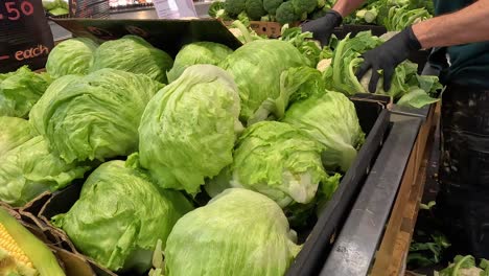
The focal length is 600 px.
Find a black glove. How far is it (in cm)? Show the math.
Position in the image: (388, 58)
Edges: (358, 79), (413, 33)
Apparent size = sqrt((413 - 358)**2 + (79 - 33)**2) = 72 px
Real size ~ 15.0 cm
Distance from the camera = focal length * real size / apparent size = 600 * 15.0 / 72 = 125.0 cm
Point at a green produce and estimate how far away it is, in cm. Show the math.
Position in the image: (121, 216)
Edges: (56, 226), (189, 203)
Apparent size = sqrt((189 - 56)**2 + (226 - 203)**2) = 135 px
Real size ~ 18.7 cm
Distance from the camera = focal length * real size / apparent size = 600 * 18.7 / 135 = 83.1 cm
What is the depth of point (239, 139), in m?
0.902
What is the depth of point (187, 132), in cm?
82.9
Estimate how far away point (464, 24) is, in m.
1.221
